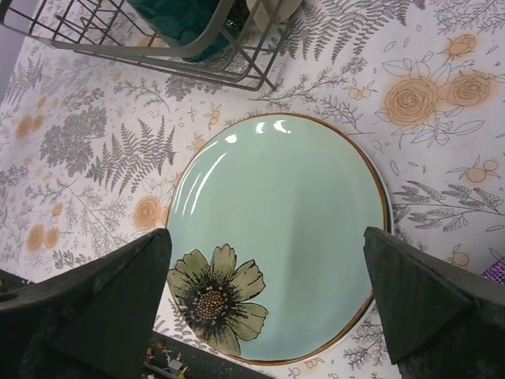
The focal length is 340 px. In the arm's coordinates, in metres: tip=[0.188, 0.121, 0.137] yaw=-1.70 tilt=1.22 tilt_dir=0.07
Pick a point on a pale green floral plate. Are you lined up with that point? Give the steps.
Pale green floral plate: pixel (280, 195)
Going straight down, the gripper lands at: (345, 259)
Offset right in the image ≈ -0.054 m
Offset up in the image ≈ 0.057 m
Image right, in the arm's axes = (cos(yaw), sin(yaw)) = (cos(-1.70), sin(-1.70)) = (-0.129, -0.992)
Image up, in the arm's axes = (-sin(yaw), cos(yaw)) = (0.992, -0.129)
Move = offset right × image right + offset up × image up = -0.054 × (-0.129, -0.992) + 0.057 × (0.992, -0.129) = (0.064, 0.046) m
New position = tip + move = (0.188, 0.121) + (0.064, 0.046) = (0.252, 0.167) m
Length of the move = √(0.064² + 0.046²) = 0.079 m
Lined up (within 0.02 m)? 0.079 ≥ 0.02, so no
